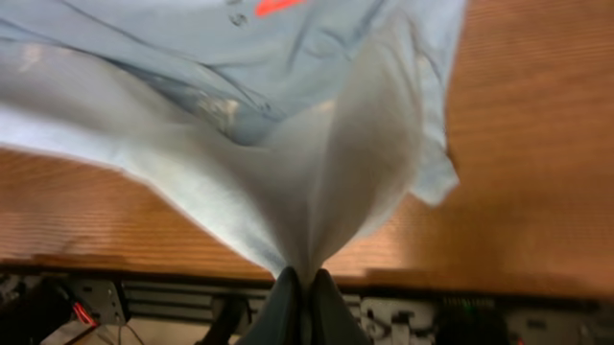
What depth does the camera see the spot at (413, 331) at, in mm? Depth: 268 mm.
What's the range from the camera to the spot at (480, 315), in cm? 29.9 cm or so.
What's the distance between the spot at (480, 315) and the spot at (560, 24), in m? The distance is about 0.262 m.
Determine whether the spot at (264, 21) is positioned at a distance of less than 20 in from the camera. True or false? true
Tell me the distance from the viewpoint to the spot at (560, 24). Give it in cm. 23.4 cm or so.
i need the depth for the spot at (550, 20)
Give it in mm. 235 mm or so.
